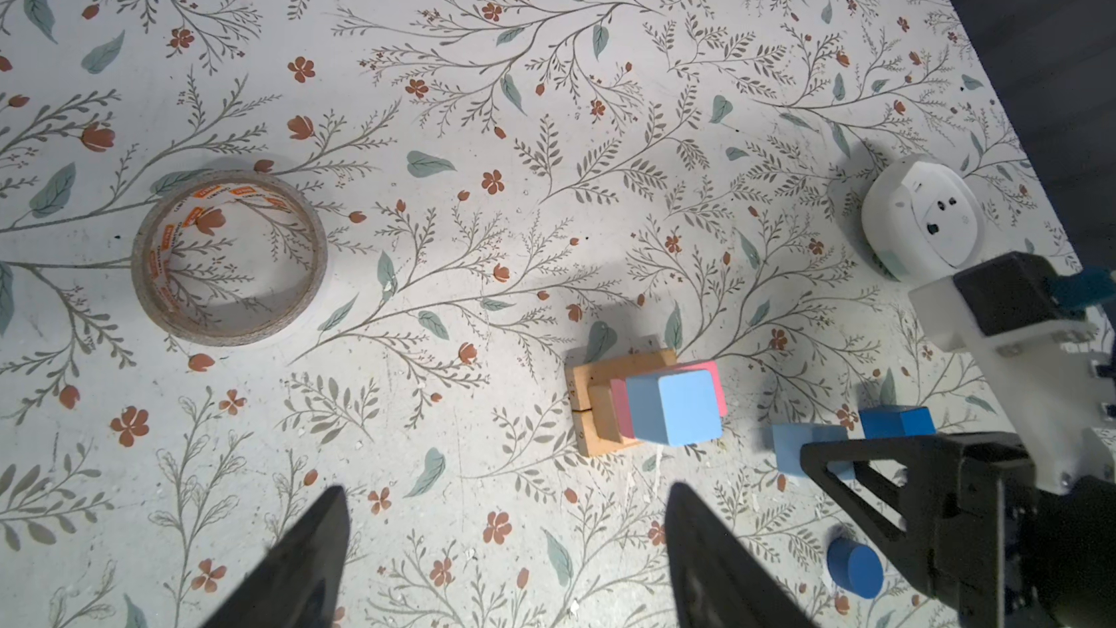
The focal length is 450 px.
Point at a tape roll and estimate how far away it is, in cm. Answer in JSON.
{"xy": [233, 241], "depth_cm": 25.9}
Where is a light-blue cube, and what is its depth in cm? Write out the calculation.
Pixel: (676, 416)
Edge pixels: (631, 415), (717, 402)
Size in the image = √((717 − 631)² + (415 − 402)²) = 87 px
Actual size ≈ 4.1 cm
Depth = focal length × actual size / size in the image = 450 × 4.1 / 87 = 21.2 cm
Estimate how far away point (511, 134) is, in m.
0.325
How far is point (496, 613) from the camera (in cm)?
24.8
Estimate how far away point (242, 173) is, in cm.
24.6
